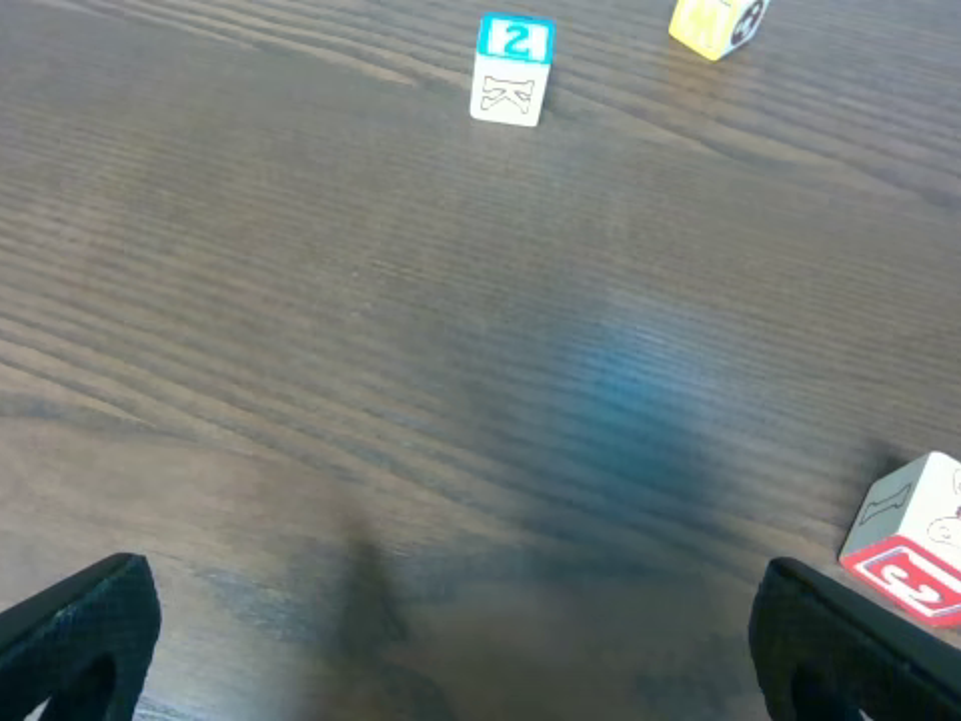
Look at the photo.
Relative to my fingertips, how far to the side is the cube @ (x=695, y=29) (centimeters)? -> The side offset from the fingertips to the cube @ (x=695, y=29) works out to 11.6 centimeters to the right.
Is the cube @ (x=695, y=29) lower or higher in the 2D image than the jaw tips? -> In the 2D image, the cube @ (x=695, y=29) appears higher than the jaw tips.
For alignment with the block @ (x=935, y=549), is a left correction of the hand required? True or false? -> false
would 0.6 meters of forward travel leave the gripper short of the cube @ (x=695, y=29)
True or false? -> false
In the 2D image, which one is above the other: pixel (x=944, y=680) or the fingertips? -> The fingertips appear above pixel (x=944, y=680) in the 2D image.
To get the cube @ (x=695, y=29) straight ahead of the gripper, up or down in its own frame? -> To aim directly at the cube @ (x=695, y=29), the end effector must shift, in its own frame, up.
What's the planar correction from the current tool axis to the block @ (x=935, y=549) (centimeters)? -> To center the block @ (x=935, y=549) on the tool axis, the gripper moves 12.3 centimeters to the right and 4.2 centimeters down.
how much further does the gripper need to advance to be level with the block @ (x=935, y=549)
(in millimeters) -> To be level with the block @ (x=935, y=549), the gripper must still advance 55 millimeters.
